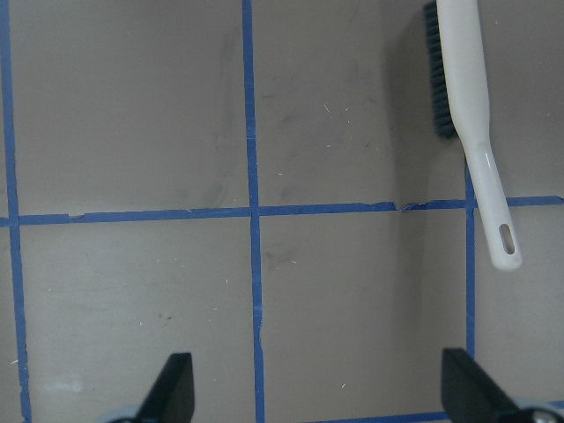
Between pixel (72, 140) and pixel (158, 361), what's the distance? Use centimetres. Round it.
24 centimeters
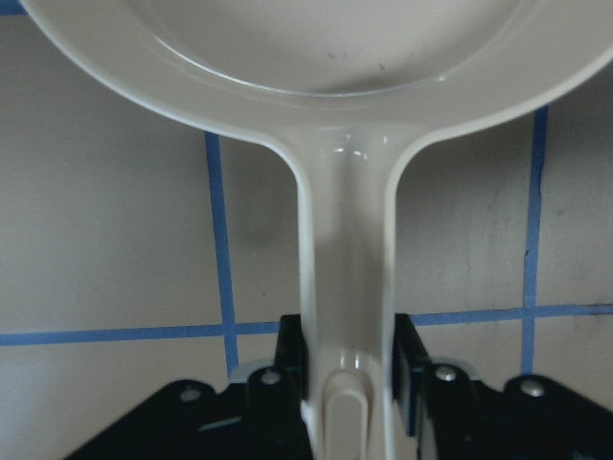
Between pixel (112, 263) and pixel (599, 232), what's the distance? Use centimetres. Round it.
38 centimeters
